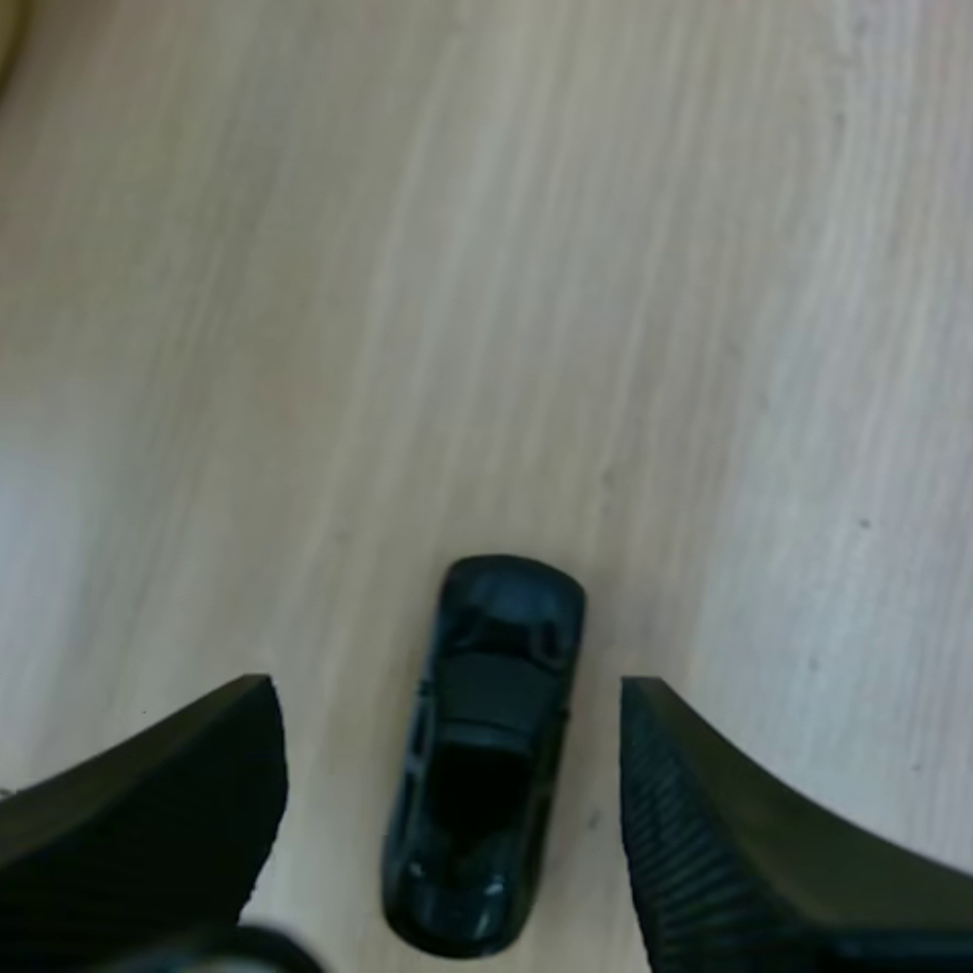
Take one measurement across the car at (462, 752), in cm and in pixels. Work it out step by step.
True size ≈ 2.6 cm
Edges: (408, 742), (557, 772)
Size in pixels = sqrt((557 - 408)^2 + (772 - 742)^2) = 152 px
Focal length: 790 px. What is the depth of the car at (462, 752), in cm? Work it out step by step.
Depth = focal length * true size / size in pixels = 790 * 2.6 / 152 = 13.5 cm
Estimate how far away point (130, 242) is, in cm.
16.2
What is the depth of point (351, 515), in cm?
15.6
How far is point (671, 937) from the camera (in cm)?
9.0
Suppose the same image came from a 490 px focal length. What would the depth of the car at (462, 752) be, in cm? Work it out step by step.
Depth = focal length * true size / size in pixels = 490 * 2.6 / 152 = 8.4 cm
